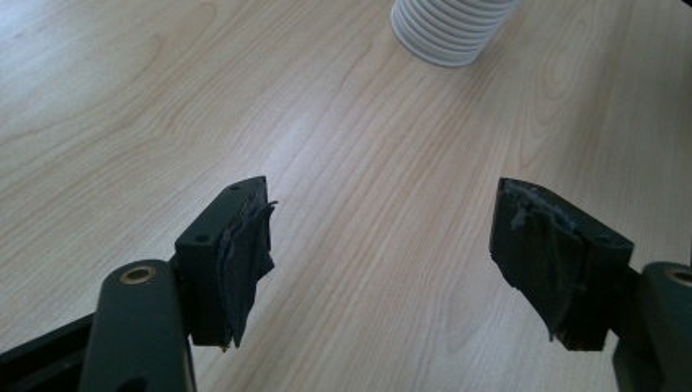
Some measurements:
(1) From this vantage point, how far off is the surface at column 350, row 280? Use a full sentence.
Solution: In this image, the depth of the surface at column 350, row 280 is roughly 6.7 in.
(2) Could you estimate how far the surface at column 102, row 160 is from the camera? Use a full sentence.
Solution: The distance from the camera to the surface at column 102, row 160 is 6.5 in.
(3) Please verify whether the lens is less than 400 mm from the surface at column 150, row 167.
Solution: Yes
